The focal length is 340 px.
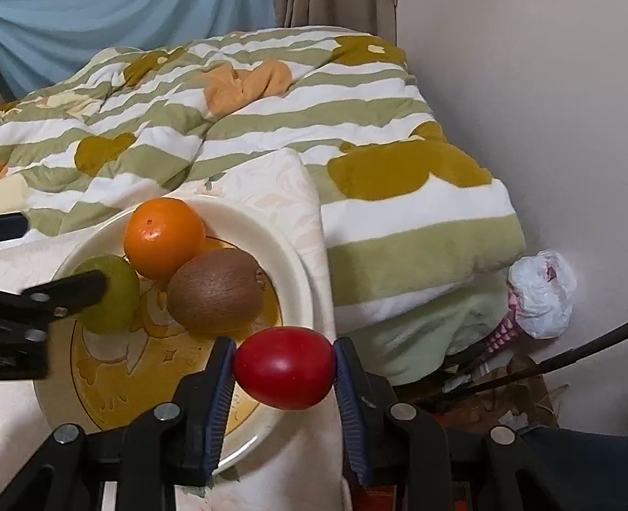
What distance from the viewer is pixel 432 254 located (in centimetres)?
39.4

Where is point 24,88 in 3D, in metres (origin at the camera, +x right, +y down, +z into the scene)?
(-1.339, -0.814, 1.007)

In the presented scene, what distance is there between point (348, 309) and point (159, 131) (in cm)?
47.8

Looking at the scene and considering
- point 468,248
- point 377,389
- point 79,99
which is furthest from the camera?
point 79,99

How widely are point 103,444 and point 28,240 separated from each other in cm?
66.0

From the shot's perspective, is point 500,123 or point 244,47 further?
point 244,47

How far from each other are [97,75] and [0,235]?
1.01 m

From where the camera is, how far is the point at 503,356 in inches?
27.79

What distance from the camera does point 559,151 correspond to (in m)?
0.47

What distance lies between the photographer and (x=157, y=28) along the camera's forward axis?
41.65 inches

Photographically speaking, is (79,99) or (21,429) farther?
(79,99)

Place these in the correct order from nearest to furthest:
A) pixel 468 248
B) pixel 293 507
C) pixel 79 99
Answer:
1. pixel 293 507
2. pixel 468 248
3. pixel 79 99

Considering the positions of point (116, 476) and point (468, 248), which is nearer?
point (116, 476)

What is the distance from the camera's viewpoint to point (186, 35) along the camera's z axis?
3.693 ft

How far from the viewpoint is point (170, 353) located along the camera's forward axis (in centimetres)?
20.3

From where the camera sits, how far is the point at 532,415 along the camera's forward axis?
0.54 meters

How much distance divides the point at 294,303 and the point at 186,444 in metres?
0.14

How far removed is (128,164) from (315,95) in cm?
41.8

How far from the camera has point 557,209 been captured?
1.689 ft

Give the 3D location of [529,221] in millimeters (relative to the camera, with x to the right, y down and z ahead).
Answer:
(459, -73, 611)

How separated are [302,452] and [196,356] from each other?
0.09m

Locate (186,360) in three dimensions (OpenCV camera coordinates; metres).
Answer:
(-0.081, 0.068, 0.200)

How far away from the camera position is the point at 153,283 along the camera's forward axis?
233 millimetres
